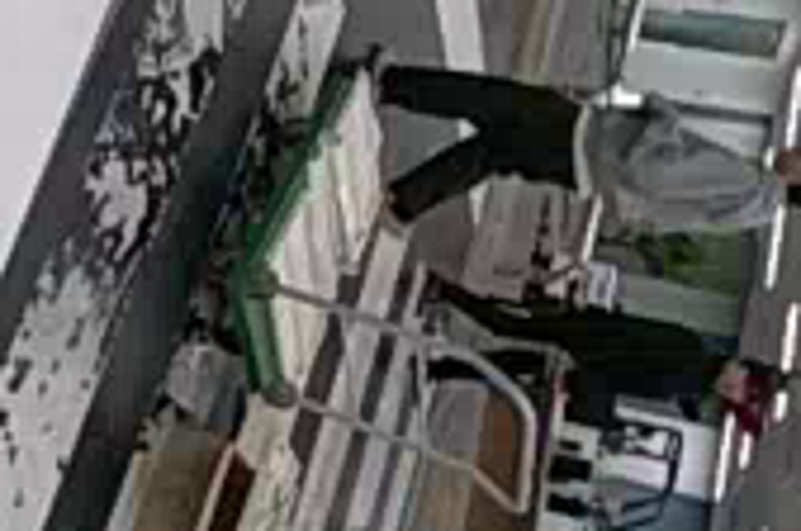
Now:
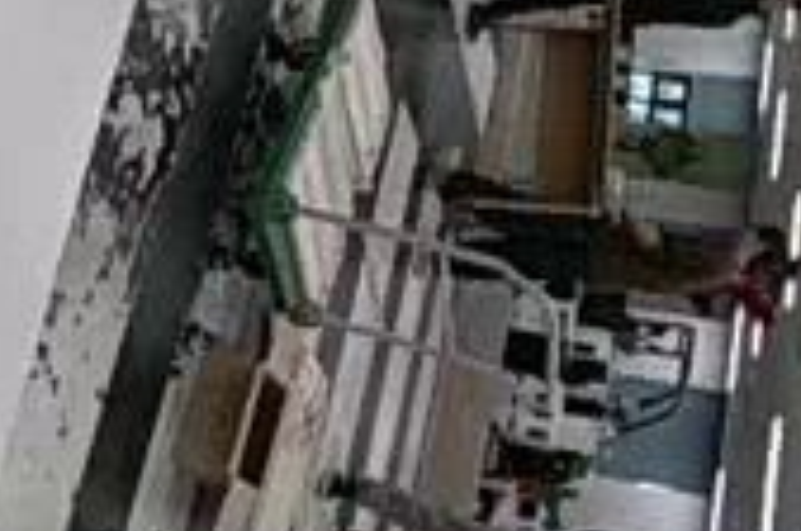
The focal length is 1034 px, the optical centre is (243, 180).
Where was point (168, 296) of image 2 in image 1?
[139, 369]
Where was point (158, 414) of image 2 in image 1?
[119, 492]
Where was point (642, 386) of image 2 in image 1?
[626, 488]
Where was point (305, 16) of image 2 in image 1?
[300, 96]
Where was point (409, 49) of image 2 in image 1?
[404, 139]
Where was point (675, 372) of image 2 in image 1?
[662, 476]
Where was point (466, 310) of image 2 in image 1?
[448, 408]
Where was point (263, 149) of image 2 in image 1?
[247, 225]
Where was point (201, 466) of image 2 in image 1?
out of view
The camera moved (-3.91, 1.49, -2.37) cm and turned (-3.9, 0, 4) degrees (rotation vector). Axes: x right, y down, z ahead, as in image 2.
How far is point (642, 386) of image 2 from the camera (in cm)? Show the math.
Same point in image 1: (626, 488)
Lens distortion: small
Corrected for the turn = (626, 488) rotated by (3.9, 0, -4) degrees = (637, 386)
Parallax in x = 637 − 642 = -5 px, too small to triangulate
Depth ≈ 1156.2 cm
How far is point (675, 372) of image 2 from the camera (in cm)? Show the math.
Same point in image 1: (662, 476)
Lens distortion: small
Corrected for the turn = (662, 476) rotated by (3.9, 0, -4) degrees = (672, 372)
Parallax in x = 672 − 675 = -3 px, too small to triangulate
Depth ≈ 1149.6 cm
